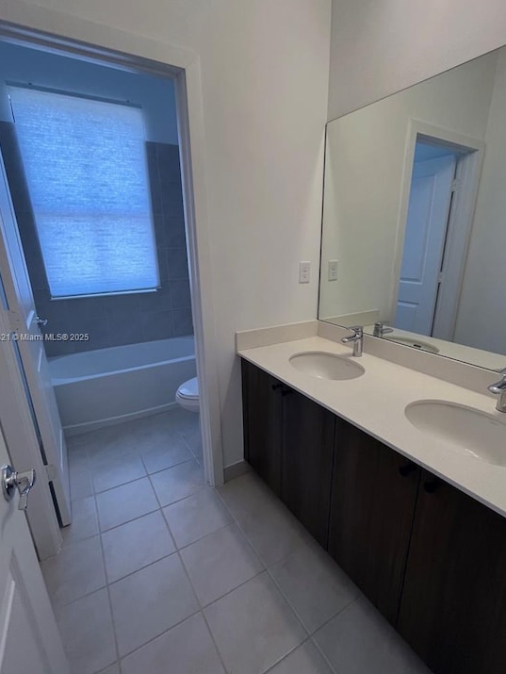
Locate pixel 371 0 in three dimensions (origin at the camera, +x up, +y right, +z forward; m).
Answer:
(1.45, 0.52, 1.39)

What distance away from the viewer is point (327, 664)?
109 centimetres

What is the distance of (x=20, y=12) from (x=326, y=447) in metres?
1.78

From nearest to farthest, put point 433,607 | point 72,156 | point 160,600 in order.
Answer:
point 433,607
point 160,600
point 72,156

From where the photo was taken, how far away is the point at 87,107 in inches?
105

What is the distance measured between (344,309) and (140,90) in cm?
243

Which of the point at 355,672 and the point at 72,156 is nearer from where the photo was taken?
the point at 355,672

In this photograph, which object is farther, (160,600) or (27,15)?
(160,600)

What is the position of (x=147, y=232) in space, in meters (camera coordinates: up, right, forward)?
(0.98, -0.98, 3.12)

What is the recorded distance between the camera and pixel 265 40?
1443mm

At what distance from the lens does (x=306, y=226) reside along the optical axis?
179cm

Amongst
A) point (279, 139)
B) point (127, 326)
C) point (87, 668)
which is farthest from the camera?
point (127, 326)

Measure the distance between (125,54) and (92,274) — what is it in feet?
6.79

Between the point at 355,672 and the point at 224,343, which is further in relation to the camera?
the point at 224,343

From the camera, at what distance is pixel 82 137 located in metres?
2.71

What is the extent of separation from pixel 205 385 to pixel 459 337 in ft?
3.97

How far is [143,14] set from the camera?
1.22 meters

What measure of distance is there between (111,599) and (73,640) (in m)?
0.16

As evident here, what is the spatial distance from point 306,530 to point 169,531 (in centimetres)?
68

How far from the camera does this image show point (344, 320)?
1.84m

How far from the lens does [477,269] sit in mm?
1244

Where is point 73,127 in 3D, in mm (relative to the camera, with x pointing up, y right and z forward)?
(1664, -1417, 2667)

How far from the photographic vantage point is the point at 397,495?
99 cm
